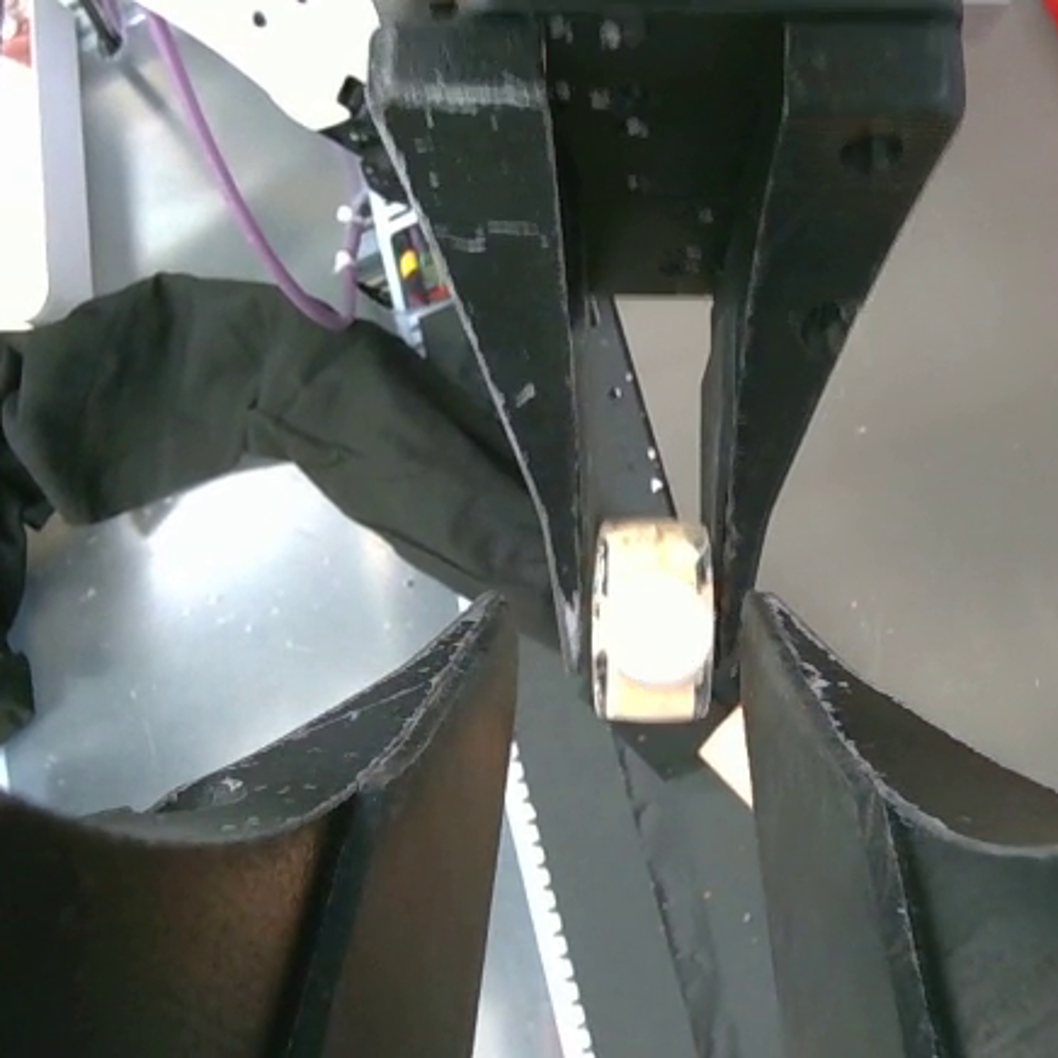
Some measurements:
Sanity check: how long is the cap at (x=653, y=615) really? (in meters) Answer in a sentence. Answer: The true length of the cap at (x=653, y=615), not its pixel size, is 0.035 meters.
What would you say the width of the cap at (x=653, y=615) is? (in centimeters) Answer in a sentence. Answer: A gripper closing on the cap at (x=653, y=615) needs an opening of about 2.1 centimeters.
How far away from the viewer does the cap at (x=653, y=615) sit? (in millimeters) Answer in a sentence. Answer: The cap at (x=653, y=615) sits 156 millimeters from the camera.
